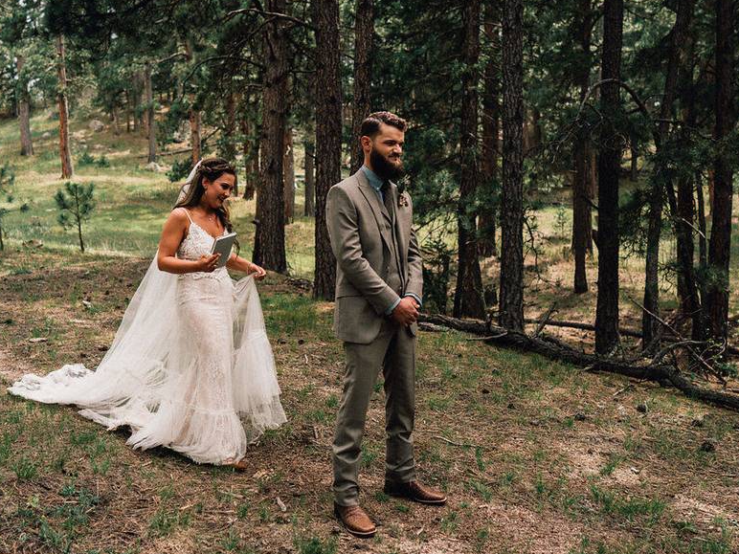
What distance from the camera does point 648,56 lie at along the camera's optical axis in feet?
49.3

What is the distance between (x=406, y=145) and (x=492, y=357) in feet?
25.6

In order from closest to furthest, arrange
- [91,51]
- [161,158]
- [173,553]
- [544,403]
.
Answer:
1. [173,553]
2. [544,403]
3. [91,51]
4. [161,158]

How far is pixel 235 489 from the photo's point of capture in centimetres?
496

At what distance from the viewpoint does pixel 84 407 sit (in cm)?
601

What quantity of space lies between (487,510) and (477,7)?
1199cm

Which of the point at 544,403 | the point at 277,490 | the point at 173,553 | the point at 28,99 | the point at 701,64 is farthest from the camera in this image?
the point at 28,99

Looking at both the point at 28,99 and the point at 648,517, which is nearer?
the point at 648,517

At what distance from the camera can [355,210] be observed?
4438 millimetres

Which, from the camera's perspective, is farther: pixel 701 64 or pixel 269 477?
pixel 701 64

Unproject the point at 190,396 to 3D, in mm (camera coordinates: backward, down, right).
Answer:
(-5390, 976, -1466)

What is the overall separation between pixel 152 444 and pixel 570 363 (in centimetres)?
609

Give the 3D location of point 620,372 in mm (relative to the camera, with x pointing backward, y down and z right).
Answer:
(-9165, 1289, 3378)

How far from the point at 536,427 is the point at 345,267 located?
359 centimetres

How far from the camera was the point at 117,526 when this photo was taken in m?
4.26

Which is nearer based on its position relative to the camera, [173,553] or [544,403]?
[173,553]

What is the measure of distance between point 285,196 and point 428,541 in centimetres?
2724

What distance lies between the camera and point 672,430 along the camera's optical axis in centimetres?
722

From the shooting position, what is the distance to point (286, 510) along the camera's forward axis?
471 cm

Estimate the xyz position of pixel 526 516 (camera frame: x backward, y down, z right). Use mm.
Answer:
(-5074, 1796, 1172)

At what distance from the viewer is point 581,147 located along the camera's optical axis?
14468 mm

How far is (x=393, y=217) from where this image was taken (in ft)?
15.4

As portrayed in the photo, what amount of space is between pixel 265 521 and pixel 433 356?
4.96 m
